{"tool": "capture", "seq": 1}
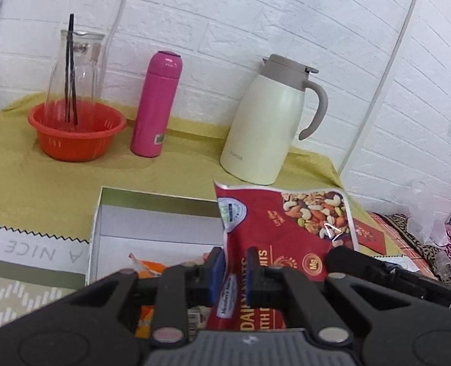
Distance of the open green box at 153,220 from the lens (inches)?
Maybe 12.6 inches.
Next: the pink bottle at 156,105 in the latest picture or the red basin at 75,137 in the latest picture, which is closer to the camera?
I'd say the red basin.
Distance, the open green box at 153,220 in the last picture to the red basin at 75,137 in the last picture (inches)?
Somewhere around 7.6 inches.
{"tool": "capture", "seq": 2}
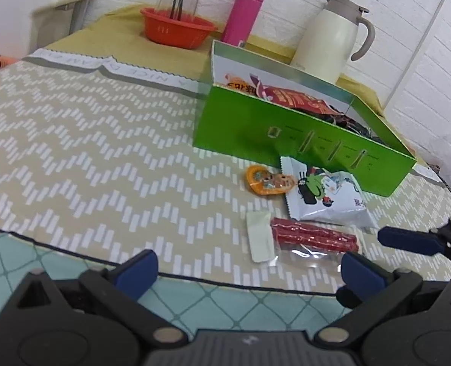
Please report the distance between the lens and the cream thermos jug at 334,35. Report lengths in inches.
Roughly 22.9 inches.
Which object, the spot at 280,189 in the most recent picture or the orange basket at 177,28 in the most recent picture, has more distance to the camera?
The orange basket at 177,28 in the most recent picture.
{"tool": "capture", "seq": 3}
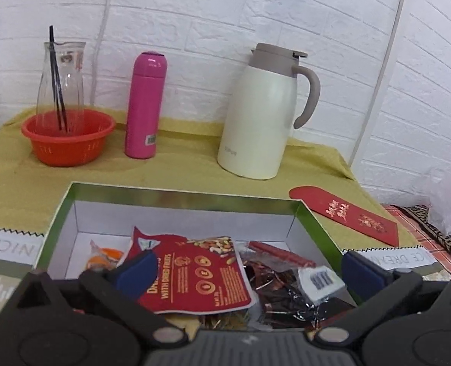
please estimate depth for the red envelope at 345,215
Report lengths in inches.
Estimated at 19.2 inches.
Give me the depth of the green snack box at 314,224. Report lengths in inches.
Its depth is about 12.5 inches.
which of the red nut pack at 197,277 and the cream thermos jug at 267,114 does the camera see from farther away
The cream thermos jug, I'd say.
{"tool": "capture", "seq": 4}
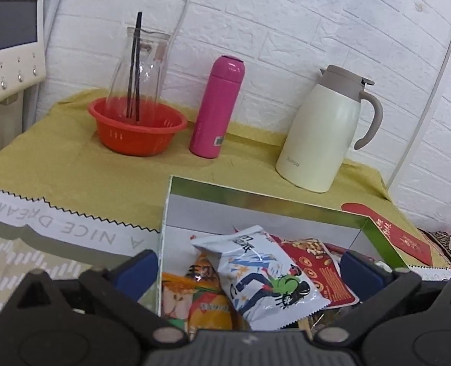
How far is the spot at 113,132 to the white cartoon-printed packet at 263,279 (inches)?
My estimate is 13.8 inches.
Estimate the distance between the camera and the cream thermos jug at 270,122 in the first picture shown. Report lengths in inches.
Approximately 20.9 inches.
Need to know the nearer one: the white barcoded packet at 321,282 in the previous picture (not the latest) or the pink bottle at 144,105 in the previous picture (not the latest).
The white barcoded packet sits closer.
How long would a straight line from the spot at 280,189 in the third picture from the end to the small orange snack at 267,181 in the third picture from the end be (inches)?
Close to 0.6 inches.
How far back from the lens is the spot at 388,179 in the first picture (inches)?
Roughly 33.8 inches.
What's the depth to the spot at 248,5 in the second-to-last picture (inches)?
That's 19.9 inches.
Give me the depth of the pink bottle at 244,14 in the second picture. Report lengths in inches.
Estimated at 22.8 inches.
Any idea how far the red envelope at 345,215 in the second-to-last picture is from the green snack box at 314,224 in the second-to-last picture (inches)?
8.1 inches
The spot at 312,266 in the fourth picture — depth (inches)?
Somewhere near 10.4 inches.
